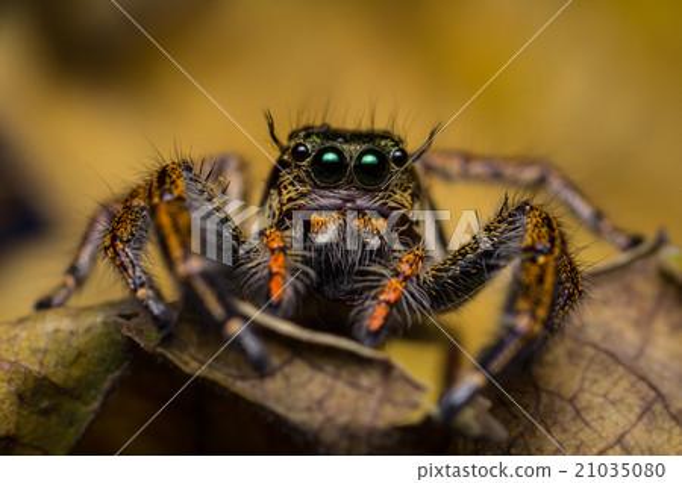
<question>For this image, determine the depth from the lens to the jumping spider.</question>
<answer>3.5 centimeters or so.</answer>
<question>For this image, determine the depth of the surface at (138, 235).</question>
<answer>3.4 centimeters or so.</answer>
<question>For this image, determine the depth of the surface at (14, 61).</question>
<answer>5.2 centimeters or so.</answer>
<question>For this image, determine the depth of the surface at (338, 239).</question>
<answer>3.5 centimeters or so.</answer>
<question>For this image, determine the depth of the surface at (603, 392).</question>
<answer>3.3 centimeters or so.</answer>
